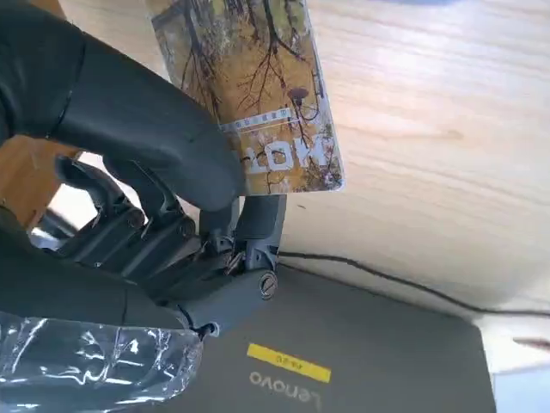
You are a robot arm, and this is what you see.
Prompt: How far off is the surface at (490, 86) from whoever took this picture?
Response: 0.180 m

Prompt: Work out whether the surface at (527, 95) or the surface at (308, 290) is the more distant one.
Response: The surface at (308, 290)

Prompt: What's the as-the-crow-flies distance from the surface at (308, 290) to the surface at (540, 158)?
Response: 0.234 m

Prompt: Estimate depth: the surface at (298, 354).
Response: 0.325 m

